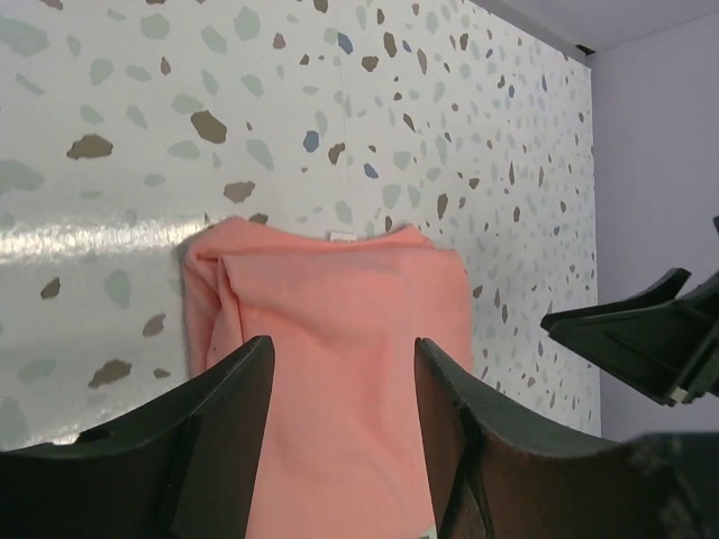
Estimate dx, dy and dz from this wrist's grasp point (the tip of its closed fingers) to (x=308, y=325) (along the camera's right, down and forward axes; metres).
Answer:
(-0.025, 0.005, 0.104)

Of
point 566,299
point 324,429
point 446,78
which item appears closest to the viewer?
point 324,429

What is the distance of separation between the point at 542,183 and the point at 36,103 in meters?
0.500

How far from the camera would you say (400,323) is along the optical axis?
310 millimetres

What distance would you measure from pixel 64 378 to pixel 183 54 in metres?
0.173

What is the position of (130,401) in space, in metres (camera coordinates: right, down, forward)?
(-0.117, 0.064, 0.216)

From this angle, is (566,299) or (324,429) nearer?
(324,429)

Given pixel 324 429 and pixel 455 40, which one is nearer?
pixel 324 429

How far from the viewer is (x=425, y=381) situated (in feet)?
0.385

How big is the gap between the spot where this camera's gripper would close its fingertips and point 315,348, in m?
0.120

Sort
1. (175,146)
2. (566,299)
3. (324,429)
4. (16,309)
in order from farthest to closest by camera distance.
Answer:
1. (566,299)
2. (324,429)
3. (175,146)
4. (16,309)

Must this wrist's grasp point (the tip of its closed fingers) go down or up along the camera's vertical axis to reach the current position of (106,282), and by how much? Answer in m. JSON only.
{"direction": "up", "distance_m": 0.020}

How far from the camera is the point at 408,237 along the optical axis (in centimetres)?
34.9

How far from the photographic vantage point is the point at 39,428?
190mm

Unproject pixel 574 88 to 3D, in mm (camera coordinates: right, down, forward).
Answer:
(290, -258, 605)

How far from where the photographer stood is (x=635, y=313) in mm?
296

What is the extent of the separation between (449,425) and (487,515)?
0.082 feet

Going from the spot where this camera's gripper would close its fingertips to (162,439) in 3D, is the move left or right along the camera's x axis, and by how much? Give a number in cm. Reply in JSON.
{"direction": "left", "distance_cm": 2.3}

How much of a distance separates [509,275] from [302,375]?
30.1cm

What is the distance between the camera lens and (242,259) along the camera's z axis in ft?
0.756

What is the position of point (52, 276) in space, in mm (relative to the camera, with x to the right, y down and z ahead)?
(-140, 2, 193)

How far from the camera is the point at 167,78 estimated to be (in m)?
0.226

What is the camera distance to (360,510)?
0.939ft

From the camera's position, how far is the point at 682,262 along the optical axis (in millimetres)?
631

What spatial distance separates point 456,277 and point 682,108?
1.678 feet

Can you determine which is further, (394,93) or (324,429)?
(394,93)

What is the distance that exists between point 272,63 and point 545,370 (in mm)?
472
